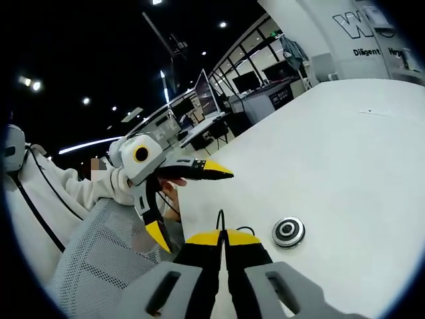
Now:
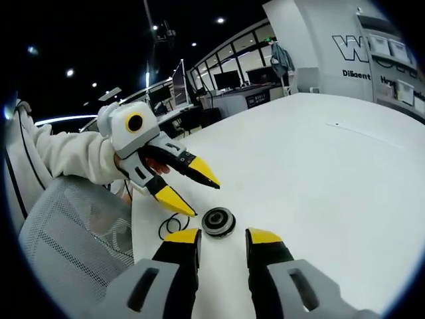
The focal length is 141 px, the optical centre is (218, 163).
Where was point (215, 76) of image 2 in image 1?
[233, 80]
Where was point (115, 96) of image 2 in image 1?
[138, 115]
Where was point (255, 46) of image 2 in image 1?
[263, 43]
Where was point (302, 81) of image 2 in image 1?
[319, 69]
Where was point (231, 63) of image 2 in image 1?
[245, 64]
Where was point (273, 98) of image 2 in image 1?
[295, 93]
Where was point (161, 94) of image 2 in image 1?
[183, 107]
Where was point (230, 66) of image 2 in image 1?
[245, 68]
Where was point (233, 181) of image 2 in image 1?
[290, 186]
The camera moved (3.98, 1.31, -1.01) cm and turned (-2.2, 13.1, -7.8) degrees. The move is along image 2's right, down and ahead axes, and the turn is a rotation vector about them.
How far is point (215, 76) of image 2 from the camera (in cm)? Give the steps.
In image 1: (233, 80)
Lens distortion: too large to triangulate
Estimated depth: about 235.1 cm
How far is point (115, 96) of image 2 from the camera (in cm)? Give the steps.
In image 1: (138, 115)
Lens distortion: too large to triangulate
Estimated depth: about 392.3 cm
